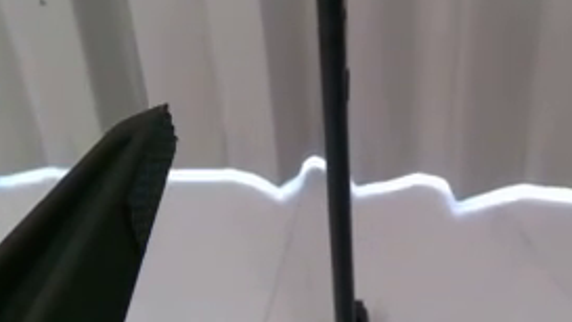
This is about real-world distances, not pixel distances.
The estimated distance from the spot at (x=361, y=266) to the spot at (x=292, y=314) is 15.7 cm.
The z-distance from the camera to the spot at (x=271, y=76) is 117.7 cm.
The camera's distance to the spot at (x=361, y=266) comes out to 115.6 cm.
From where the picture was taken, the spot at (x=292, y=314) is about 106.9 cm away.
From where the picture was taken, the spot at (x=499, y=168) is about 124.6 cm away.
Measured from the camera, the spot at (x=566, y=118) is 117.0 cm away.
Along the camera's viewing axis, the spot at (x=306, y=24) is 114.6 cm out.
